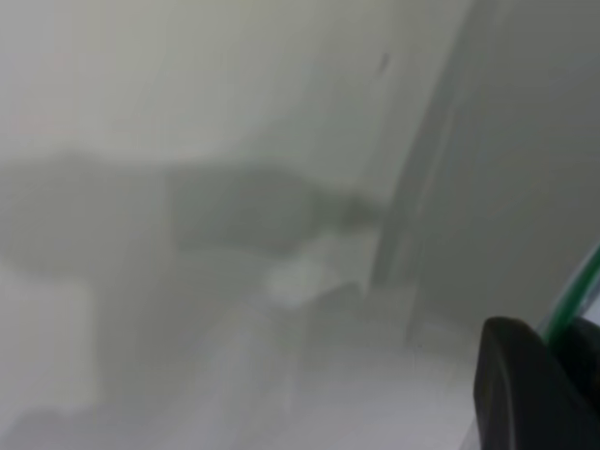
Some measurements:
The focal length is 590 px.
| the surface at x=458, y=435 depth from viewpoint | 0.200 meters |
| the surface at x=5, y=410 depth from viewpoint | 0.164 meters |
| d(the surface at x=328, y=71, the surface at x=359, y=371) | 0.096 meters |
